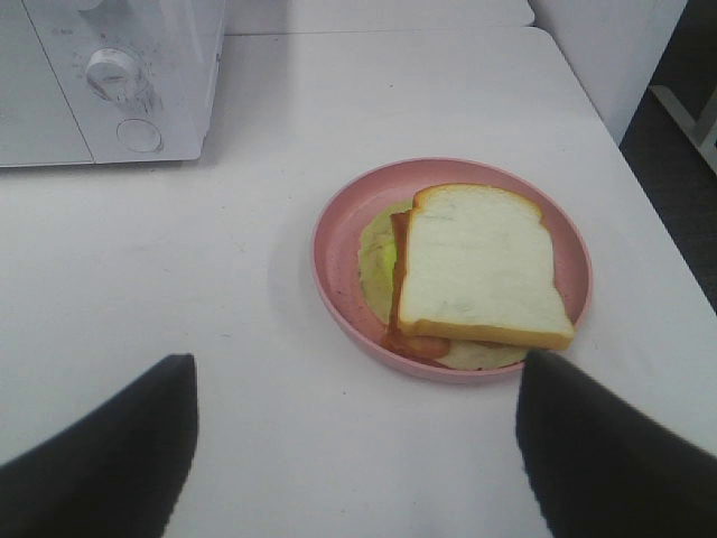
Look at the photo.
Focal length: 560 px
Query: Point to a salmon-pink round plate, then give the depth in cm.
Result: (337, 240), 45.2 cm
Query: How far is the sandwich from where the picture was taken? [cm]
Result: ~38.0 cm
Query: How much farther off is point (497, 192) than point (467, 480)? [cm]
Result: ~9.0 cm
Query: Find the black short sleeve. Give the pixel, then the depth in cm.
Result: I don't see a black short sleeve.
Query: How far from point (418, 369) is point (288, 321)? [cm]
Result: ~10.8 cm
